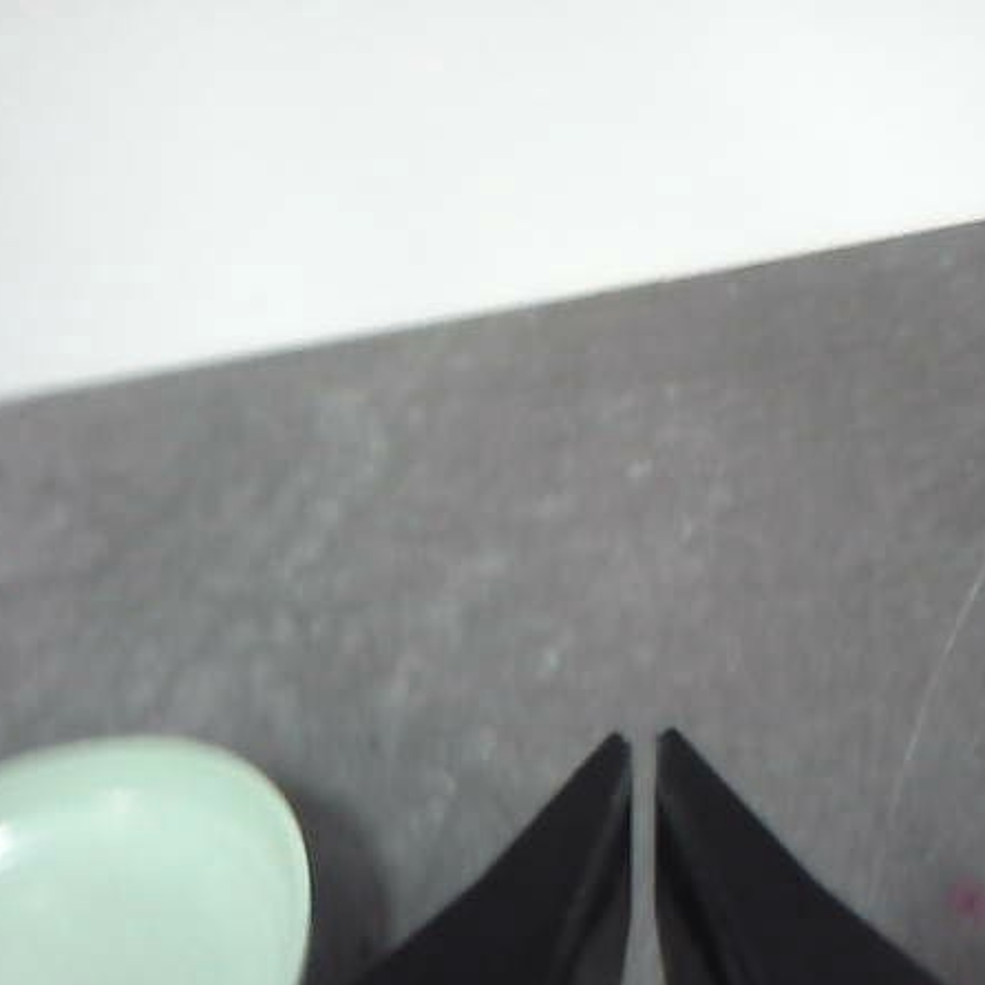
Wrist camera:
How deep is the green plate at pixel x=118, y=888 relative to the fingertips, in the gripper's pointing direction? Measure in meters. Leave out the unit. 0.142
Determine the lateral and vertical displacement of the end effector required to align it with the green plate at pixel x=118, y=888 in the gripper frame. Measure in meters. 0.160 left; 0.142 down
